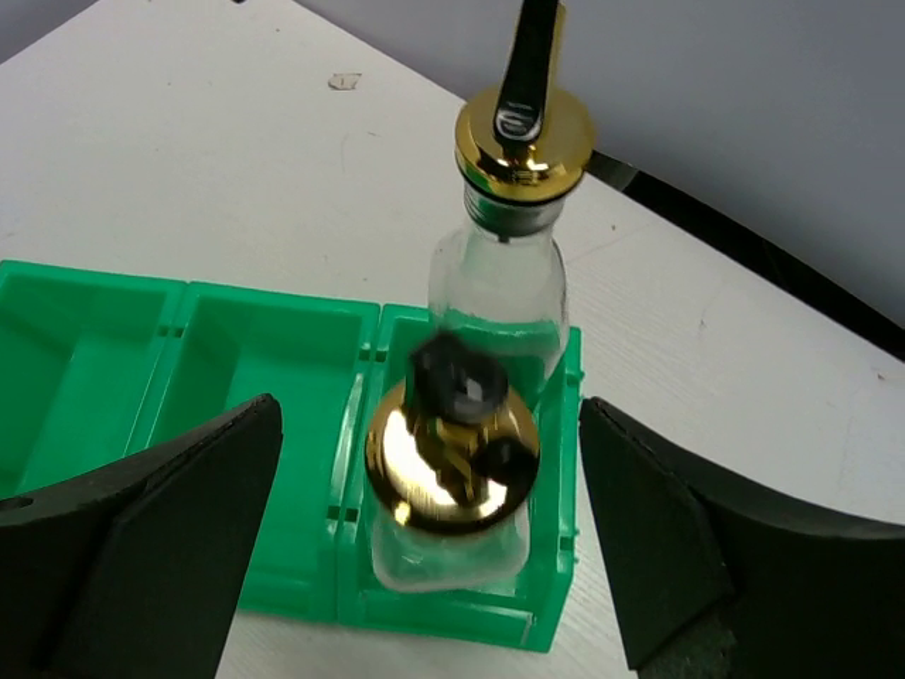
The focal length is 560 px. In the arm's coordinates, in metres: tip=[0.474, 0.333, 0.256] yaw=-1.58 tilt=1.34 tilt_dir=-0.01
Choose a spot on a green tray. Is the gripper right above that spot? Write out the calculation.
Green tray: at (118, 361)
Going straight down, the gripper lands at: (438, 530)
Gap right in the picture ≈ -0.234 m
Gap up in the picture ≈ 0.112 m
Picture right, in the arm's axes = (cos(yaw), sin(yaw)) = (cos(-1.58), sin(-1.58)) = (-0.009, -1.000)
Picture up, in the arm's axes = (-sin(yaw), cos(yaw)) = (1.000, -0.009)
Move = gap right * picture right + gap up * picture up = -0.234 * (-0.009, -1.000) + 0.112 * (1.000, -0.009) = (0.114, 0.233) m
New position = tip + move = (0.474, 0.333) + (0.114, 0.233) = (0.588, 0.566) m
Length of the move = sqrt(0.114^2 + 0.233^2) = 0.259 m
Lined up (within 0.02 m)? 0.259 >= 0.02, so no
